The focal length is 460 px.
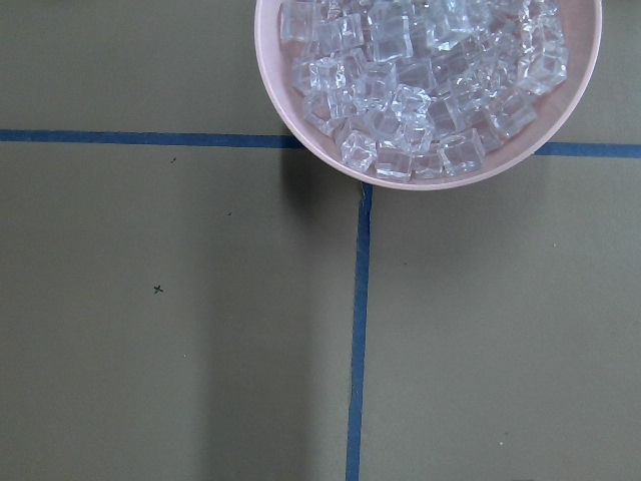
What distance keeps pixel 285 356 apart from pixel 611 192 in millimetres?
284

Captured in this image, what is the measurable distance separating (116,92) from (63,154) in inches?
2.76

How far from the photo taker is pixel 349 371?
37.0cm

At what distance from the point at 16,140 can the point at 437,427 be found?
42.6 centimetres

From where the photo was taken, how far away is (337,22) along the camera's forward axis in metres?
0.317

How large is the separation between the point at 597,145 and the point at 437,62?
6.02 inches

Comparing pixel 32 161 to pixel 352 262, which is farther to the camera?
pixel 32 161

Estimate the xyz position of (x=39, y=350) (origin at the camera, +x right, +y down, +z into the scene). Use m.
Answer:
(-0.240, 0.095, 0.393)

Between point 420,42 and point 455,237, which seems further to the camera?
point 455,237

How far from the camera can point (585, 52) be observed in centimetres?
27.5

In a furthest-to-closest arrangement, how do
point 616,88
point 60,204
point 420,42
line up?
point 60,204
point 616,88
point 420,42

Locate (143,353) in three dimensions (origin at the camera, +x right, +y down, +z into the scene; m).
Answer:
(-0.148, 0.095, 0.385)

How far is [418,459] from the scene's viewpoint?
0.364m

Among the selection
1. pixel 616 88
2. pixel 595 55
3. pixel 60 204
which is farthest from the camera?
pixel 60 204

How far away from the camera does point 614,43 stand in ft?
1.174

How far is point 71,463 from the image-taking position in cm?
38.8

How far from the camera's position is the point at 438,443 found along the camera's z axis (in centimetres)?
36.3

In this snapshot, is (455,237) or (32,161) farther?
(32,161)

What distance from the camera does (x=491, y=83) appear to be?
305mm

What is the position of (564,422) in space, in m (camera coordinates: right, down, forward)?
(0.186, 0.141, 0.355)

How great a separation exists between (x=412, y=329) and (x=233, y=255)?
15.6 cm

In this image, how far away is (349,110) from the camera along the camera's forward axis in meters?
0.316

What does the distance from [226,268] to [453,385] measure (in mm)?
203
